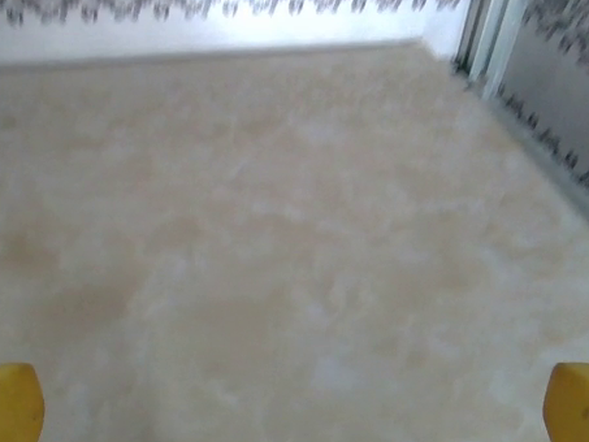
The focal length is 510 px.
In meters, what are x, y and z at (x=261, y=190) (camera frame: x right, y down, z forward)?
(-0.021, -0.020, 0.332)

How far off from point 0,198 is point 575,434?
12.90 inches

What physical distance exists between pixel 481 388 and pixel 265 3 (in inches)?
14.15

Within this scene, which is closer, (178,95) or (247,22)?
(178,95)

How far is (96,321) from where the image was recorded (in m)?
0.256

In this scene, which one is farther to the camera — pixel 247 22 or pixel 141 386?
pixel 247 22

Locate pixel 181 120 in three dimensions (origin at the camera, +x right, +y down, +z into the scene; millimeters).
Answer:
(-86, -77, 385)

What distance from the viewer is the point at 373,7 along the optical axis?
470mm

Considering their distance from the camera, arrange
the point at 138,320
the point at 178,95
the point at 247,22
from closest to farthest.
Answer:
the point at 138,320 → the point at 178,95 → the point at 247,22

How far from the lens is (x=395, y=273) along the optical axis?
286 mm

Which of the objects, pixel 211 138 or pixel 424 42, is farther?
pixel 424 42

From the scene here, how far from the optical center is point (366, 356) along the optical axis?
0.249 meters

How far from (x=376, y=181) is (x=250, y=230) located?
3.76 inches

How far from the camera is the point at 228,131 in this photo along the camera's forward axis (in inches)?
14.82

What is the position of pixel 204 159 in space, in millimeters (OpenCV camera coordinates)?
(-62, -43, 352)

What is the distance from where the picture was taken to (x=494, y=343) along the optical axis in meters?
0.257

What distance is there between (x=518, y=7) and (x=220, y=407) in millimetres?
432

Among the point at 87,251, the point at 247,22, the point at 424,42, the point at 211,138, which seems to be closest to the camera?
the point at 87,251

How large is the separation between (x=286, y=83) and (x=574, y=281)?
0.870 ft

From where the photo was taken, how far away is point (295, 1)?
0.452 m

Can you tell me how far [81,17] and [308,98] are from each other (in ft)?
0.674

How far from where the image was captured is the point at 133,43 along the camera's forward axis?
17.57 inches

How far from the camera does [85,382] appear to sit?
23.3cm
